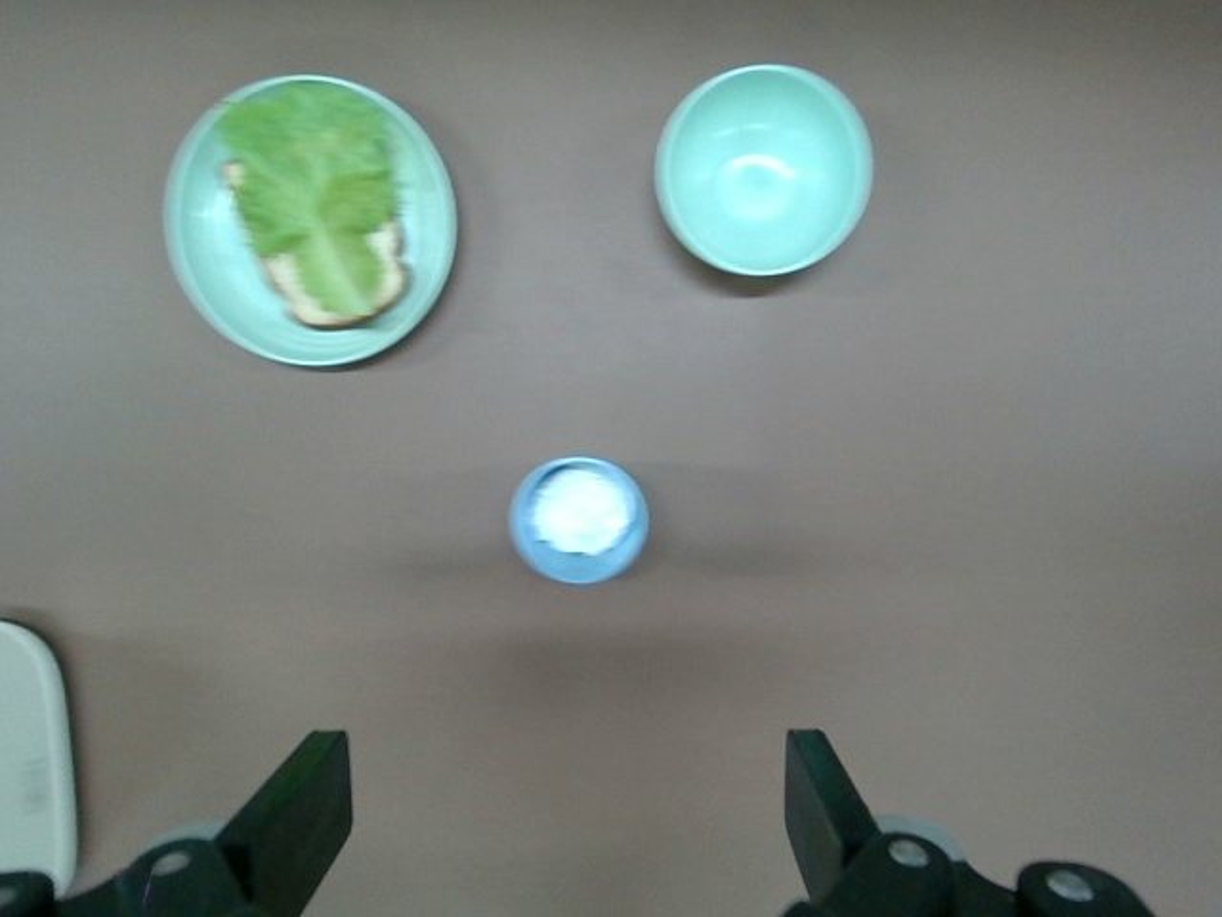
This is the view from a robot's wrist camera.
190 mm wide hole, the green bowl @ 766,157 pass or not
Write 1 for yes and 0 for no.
1

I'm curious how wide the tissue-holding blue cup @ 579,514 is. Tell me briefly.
About 100 mm across.

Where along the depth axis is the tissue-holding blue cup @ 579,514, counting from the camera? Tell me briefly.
Somewhere near 538 mm.

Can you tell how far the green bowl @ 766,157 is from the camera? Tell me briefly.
Its depth is about 516 mm.

